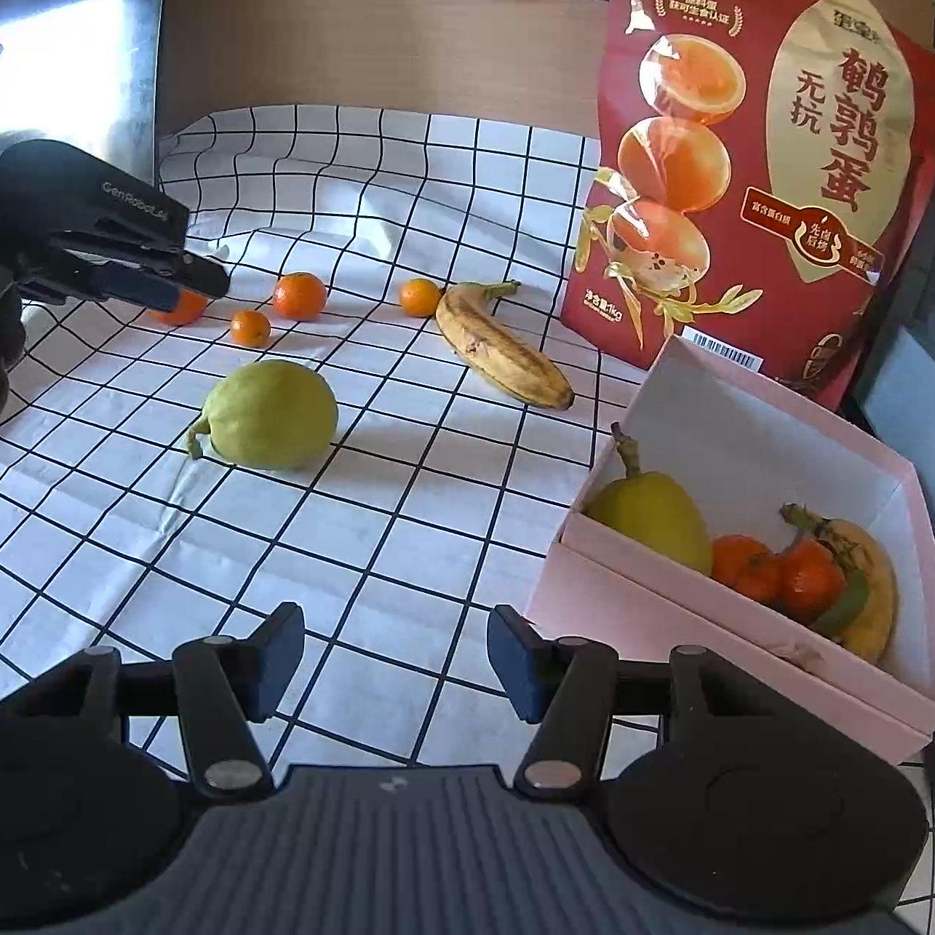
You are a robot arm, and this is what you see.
**Which direction of camera yaw, right or left, would bring the tall red snack bag near column 773, row 142 closer to the middle of the image?**
right

**To slide the green pear-like fruit near column 271, row 415 to the horizontal centre of the photo, which way should it move, left or right?**
right

**If my eyes are on the green pear-like fruit near column 271, row 415 and I'm where the camera is, should I glance left or right to spot the banana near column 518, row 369?**
right

